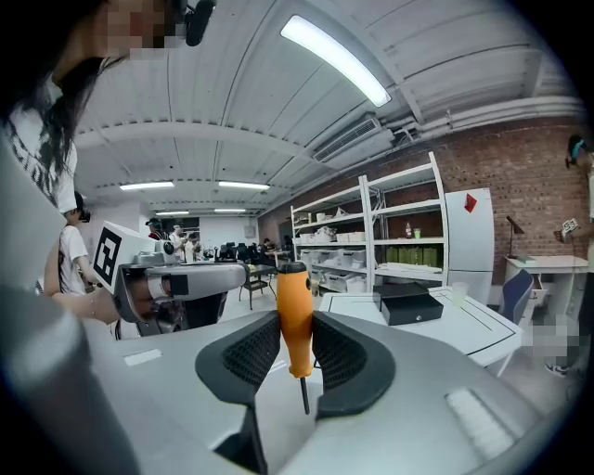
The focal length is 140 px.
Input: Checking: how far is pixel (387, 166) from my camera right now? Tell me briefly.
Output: 2.10 m from the camera.
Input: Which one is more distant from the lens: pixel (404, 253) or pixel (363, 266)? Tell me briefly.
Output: Pixel (363, 266).
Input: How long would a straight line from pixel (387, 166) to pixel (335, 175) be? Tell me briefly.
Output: About 1.19 m, straight-line.
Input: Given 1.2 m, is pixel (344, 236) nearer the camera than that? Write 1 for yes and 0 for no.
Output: 0
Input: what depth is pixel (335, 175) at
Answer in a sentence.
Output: The camera is 3.02 m from pixel (335, 175).
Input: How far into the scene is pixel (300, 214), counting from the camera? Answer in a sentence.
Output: It's roughly 3.81 m from the lens.
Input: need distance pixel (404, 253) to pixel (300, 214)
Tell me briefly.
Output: Around 2.69 m.
